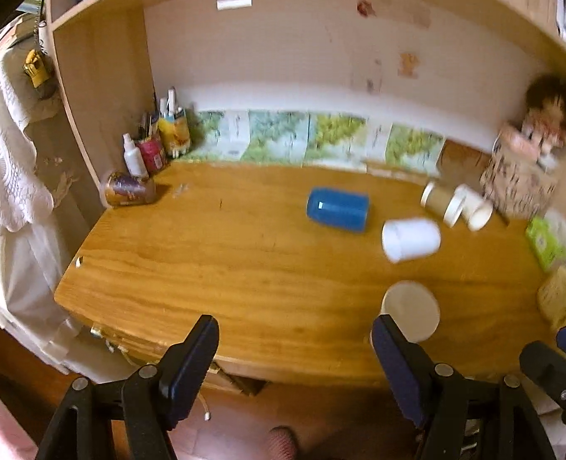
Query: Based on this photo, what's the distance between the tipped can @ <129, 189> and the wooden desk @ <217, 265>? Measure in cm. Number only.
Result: 26.9
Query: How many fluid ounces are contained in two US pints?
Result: Two US pints contain 32 US fluid ounces.
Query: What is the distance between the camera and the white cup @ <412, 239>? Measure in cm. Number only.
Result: 36.8
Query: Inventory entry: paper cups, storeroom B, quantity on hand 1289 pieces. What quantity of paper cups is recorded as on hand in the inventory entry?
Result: The recorded quantity on hand is 1289 pieces.
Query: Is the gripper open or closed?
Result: The gripper is open.
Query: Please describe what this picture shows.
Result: The picture shows a wooden desk with several cup-like objects on its right side and assorted items along its back edge, with dark gripper parts visible in the foreground.
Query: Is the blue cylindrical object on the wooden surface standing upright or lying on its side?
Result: The blue cylindrical object is lying on its side.
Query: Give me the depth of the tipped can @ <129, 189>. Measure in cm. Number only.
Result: 46.3
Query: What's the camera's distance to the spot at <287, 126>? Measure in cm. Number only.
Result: 62.8
